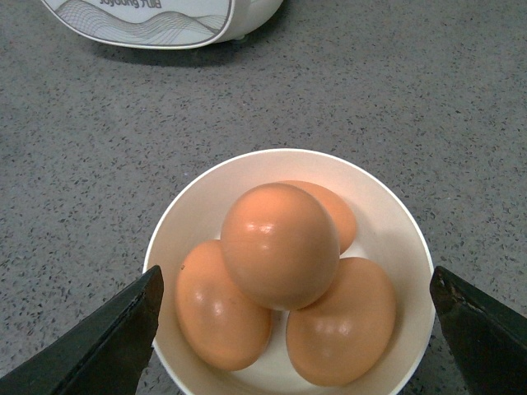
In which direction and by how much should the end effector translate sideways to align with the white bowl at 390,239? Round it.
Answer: Should be 5 cm to the right.
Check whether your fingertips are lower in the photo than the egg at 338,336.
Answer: No.
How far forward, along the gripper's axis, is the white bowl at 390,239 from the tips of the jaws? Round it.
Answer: About 4 cm along the axis.
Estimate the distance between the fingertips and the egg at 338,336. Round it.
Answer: About 4 cm.
